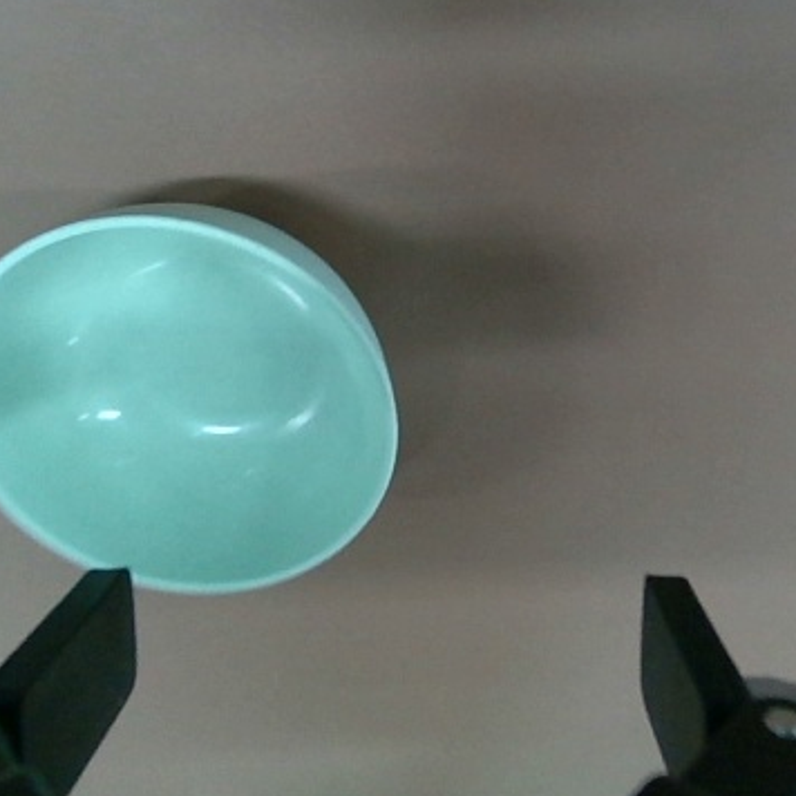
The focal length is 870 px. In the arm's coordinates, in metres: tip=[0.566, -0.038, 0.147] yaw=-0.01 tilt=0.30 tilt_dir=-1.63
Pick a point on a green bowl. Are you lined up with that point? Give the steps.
Green bowl: pixel (166, 387)
Spot straight below the gripper: (421, 277)
Gap right in the picture ≈ -0.093 m
Gap up in the picture ≈ -0.040 m
Picture right, in the arm's axes = (cos(yaw), sin(yaw)) = (cos(-0.01), sin(-0.01)) = (1.000, -0.010)
Picture up, in the arm's axes = (-sin(yaw), cos(yaw)) = (0.010, 1.000)
Move = gap right · picture right + gap up · picture up = -0.093 · (1.000, -0.010) + (-0.040) · (0.010, 1.000) = (-0.093, -0.039) m
New position = tip + move = (0.566, -0.038) + (-0.093, -0.039) = (0.473, -0.077) m
Length of the move = √((-0.093)² + (-0.039)²) = 0.101 m
Lined up (within 0.02 m)? 0.101 ≥ 0.02, so no
